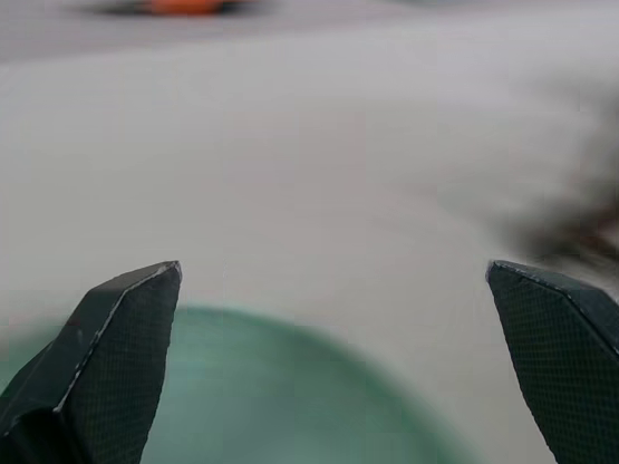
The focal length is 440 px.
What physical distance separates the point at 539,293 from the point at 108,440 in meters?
0.078

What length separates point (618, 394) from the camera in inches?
2.48

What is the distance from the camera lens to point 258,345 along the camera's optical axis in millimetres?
153

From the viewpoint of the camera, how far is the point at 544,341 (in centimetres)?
8.1

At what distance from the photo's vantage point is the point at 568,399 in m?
0.073

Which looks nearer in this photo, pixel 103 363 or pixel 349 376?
pixel 103 363

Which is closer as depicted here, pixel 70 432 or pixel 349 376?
pixel 70 432

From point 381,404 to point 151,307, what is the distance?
87 millimetres

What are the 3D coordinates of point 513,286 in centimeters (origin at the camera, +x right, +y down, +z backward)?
(4.2, 1.1, -9.2)

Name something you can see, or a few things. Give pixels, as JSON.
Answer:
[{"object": "green plate", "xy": [273, 416]}]

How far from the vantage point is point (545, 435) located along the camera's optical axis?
7.9 cm

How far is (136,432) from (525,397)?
2.86 inches

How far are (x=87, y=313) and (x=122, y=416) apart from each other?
17 mm

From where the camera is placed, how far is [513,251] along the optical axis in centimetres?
21.4

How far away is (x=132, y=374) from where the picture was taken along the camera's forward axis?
7.2cm

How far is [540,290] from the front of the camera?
8.2 cm

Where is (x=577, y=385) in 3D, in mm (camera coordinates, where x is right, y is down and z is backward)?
(43, 25, -71)
